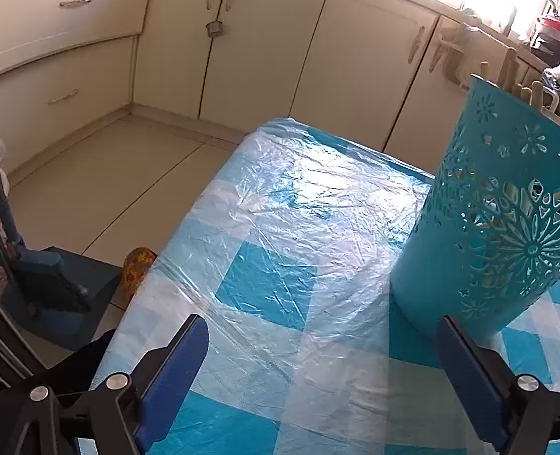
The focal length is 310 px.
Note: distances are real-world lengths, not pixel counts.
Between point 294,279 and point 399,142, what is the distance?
991 mm

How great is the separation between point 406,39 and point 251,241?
96.1 cm

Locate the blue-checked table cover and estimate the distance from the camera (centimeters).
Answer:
(272,279), 19.9 centimeters

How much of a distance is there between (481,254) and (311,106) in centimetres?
102.8

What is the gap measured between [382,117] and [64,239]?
42.62 inches

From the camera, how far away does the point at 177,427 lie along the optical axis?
4.51 inches

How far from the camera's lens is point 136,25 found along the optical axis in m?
0.964

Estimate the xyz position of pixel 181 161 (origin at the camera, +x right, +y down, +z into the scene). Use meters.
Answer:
(-0.362, -0.239, 1.077)

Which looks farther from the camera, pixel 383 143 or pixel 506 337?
pixel 383 143

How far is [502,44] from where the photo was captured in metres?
0.606

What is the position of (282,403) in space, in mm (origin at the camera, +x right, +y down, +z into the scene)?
(-1, 87, 136)

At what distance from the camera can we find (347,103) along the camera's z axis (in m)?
1.013

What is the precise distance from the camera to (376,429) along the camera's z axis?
13.2cm

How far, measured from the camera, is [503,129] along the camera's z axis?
11.1cm

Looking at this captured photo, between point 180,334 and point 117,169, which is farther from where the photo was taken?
point 117,169

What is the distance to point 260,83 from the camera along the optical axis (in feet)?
3.474

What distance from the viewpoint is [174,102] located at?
1190 mm

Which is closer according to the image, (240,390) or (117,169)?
(240,390)
